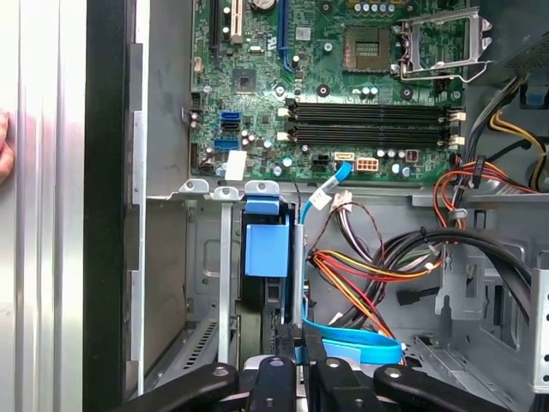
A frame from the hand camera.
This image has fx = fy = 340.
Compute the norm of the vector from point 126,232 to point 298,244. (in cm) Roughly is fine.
I get 9 cm.

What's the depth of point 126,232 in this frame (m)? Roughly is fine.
That's 0.16 m.

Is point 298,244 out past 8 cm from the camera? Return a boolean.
True

